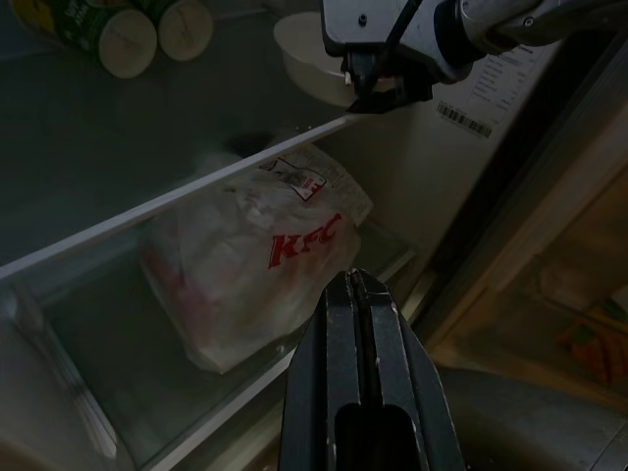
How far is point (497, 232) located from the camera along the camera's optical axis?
44.9 centimetres

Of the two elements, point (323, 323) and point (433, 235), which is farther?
point (433, 235)

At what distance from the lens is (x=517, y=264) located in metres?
0.446

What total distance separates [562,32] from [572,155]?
181mm

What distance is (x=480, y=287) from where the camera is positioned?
0.504 m

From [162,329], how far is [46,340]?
0.108m

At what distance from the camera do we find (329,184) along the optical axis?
46.9 cm

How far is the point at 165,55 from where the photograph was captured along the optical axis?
0.371 metres

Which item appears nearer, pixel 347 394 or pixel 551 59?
pixel 347 394

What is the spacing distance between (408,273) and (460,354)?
0.169m

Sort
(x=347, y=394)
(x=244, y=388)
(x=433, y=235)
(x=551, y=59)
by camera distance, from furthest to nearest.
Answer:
(x=433, y=235) > (x=244, y=388) > (x=551, y=59) > (x=347, y=394)

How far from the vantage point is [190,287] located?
35.4 cm

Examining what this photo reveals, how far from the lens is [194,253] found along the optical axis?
354 millimetres

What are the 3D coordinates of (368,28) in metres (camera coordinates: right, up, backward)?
(0.029, 0.117, -0.223)

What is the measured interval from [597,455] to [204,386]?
319mm

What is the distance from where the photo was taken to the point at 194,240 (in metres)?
0.357

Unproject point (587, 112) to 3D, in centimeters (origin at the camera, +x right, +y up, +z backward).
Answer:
(23.2, 10.5, -33.5)

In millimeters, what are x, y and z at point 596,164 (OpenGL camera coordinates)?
(250, 64, -350)

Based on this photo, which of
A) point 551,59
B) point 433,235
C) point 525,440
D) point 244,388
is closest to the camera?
point 525,440

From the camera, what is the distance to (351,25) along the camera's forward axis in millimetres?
222

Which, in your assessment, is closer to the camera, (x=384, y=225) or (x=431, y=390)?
(x=431, y=390)

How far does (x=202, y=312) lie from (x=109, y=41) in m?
0.237

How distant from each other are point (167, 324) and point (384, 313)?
0.393 meters
